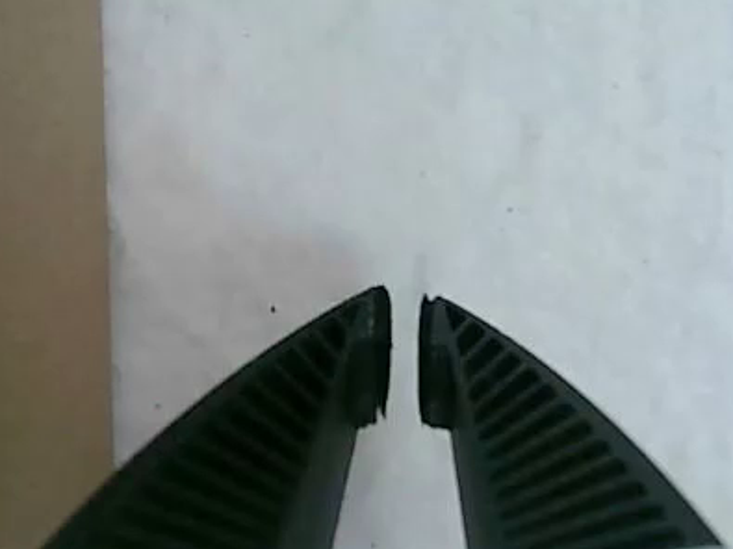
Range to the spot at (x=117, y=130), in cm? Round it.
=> ~16cm
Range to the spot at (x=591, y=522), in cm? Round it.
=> ~8cm
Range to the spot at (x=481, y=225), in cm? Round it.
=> ~16cm
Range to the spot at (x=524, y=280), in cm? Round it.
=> ~15cm
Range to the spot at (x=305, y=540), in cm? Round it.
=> ~10cm
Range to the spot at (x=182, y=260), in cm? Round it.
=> ~16cm
